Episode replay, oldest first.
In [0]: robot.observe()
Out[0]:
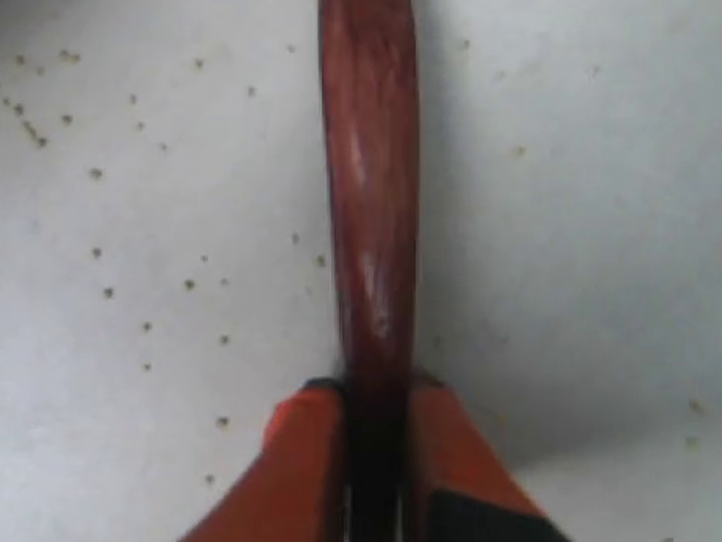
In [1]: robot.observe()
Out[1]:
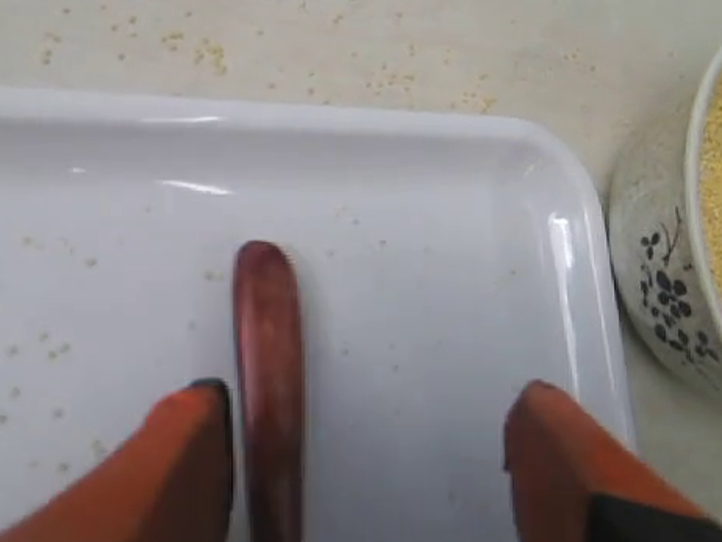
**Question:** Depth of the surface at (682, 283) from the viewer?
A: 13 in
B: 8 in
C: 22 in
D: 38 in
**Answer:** B

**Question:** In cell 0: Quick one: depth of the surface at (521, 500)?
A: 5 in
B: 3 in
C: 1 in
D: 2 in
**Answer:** B

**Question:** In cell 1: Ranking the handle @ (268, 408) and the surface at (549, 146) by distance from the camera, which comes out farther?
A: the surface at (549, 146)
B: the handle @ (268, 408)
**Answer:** A

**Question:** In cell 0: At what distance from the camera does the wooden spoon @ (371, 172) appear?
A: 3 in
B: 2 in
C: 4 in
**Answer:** C

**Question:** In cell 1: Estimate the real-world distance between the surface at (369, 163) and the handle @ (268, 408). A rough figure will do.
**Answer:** 3 in

